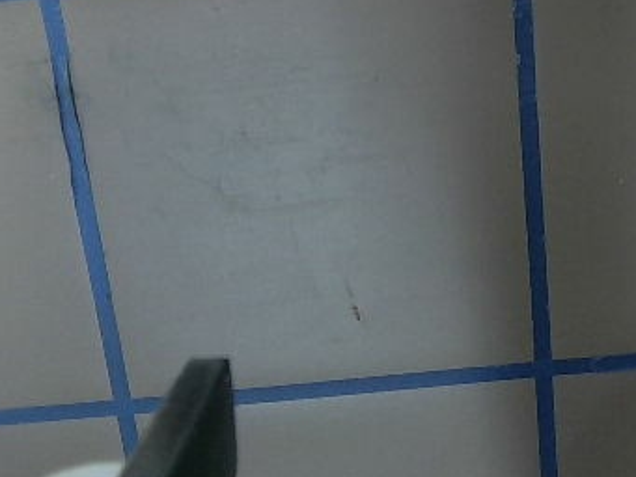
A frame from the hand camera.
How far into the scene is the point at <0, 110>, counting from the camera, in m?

0.474 metres

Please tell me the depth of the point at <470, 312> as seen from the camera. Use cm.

48.5 centimetres

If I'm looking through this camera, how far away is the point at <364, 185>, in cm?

46.7 centimetres

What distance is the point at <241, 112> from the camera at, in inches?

18.2 inches

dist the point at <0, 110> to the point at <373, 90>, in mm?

194 millimetres

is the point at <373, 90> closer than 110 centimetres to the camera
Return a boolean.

True

